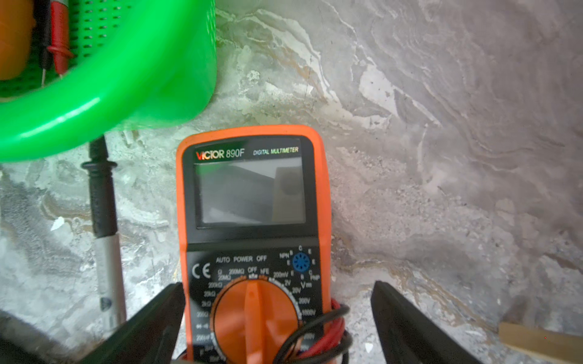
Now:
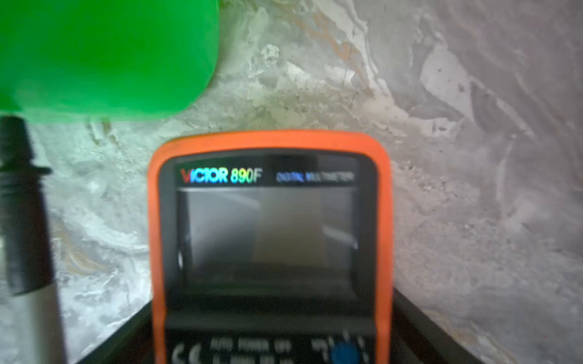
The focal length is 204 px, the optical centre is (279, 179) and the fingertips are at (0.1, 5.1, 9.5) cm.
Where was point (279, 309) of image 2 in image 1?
[261, 235]
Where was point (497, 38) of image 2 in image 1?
[409, 59]
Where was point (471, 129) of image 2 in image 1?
[397, 122]
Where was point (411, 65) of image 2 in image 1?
[352, 80]
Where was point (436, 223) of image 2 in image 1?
[377, 190]
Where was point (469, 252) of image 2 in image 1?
[402, 210]
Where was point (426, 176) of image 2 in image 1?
[368, 157]
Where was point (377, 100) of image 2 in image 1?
[330, 105]
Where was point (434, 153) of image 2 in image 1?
[372, 140]
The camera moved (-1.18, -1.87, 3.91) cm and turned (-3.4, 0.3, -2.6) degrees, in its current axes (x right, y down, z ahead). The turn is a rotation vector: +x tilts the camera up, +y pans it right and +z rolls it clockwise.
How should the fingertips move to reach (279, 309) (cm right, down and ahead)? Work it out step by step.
In image 1: (261, 235)
Lens distortion: small
With the camera's turn undone = (261, 235) rotated by (3.4, -0.3, 2.6) degrees = (258, 221)
Disparity in y = 221 - 309 = -88 px
Pixels from centre = 221 - 179 = 42 px
Depth = (focal length * move down - pixels from centre * move ahead) / disparity = (204 * (-1.87) - 42 * 3.91) / (-88) = (-381.48 - 164.22) / (-88) = -545.7 / (-88) = 6.2 cm
Right of the camera ~ 0.0 cm
Down from the camera ~ 3.7 cm
Offset = (right, down, depth) - fingertips = (0.0, 3.7, 6.2) - (0.1, 5.1, 9.5) = (-0.1, -1.4, -3.3) cm
Between the fingers? no
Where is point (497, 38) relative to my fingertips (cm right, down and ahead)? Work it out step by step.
In image 1: (409, 59)
Lens distortion: small
With the camera's turn undone = (409, 59) rotated by (3.4, -0.3, 2.6) degrees = (418, 49)
Disparity in x = 418 - 497 = -79 px
Pixels from centre = 418 - 279 = 139 px
Depth = (focal length * move right - pixels from centre * move ahead) / disparity = (204 * (-1.18) - 139 * 3.91) / (-79) = (-240.72 - 543.49) / (-79) = -784.21 / (-79) = 9.9 cm
Right of the camera ~ 10.7 cm
Down from the camera ~ -6.4 cm
Offset = (right, down, depth) - fingertips = (10.7, -6.4, 9.9) - (0.1, 5.1, 9.5) = (10.6, -11.5, 0.4) cm
Between the fingers? no
